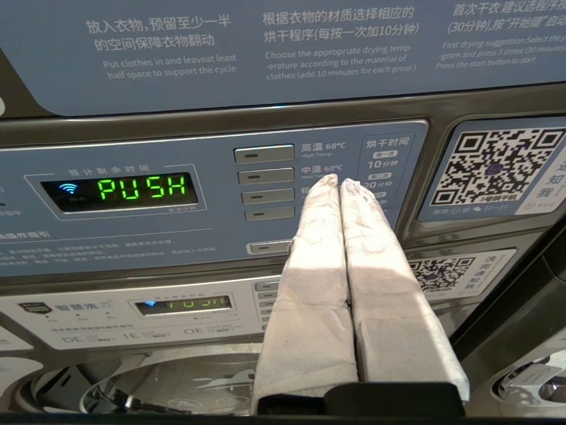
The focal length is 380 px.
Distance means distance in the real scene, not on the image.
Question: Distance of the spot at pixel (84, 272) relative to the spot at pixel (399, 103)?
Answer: From the spot at pixel (399, 103) to the spot at pixel (84, 272) it is 8.5 inches.

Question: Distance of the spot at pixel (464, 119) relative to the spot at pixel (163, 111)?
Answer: From the spot at pixel (163, 111) to the spot at pixel (464, 119) it is 5.5 inches.

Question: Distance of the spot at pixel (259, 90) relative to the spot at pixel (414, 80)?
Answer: From the spot at pixel (414, 80) to the spot at pixel (259, 90) it is 2.6 inches.

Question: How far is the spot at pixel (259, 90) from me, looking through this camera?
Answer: The image puts the spot at pixel (259, 90) at a depth of 6.3 inches.

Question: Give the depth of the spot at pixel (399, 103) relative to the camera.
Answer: Relative to the camera, the spot at pixel (399, 103) sits at a depth of 6.8 inches.

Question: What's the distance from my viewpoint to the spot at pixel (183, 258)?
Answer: The distance from the camera to the spot at pixel (183, 258) is 9.8 inches.

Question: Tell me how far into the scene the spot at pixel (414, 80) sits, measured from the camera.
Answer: The distance between the lens and the spot at pixel (414, 80) is 6.4 inches.

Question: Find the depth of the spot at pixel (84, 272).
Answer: The spot at pixel (84, 272) is at a depth of 10.0 inches.

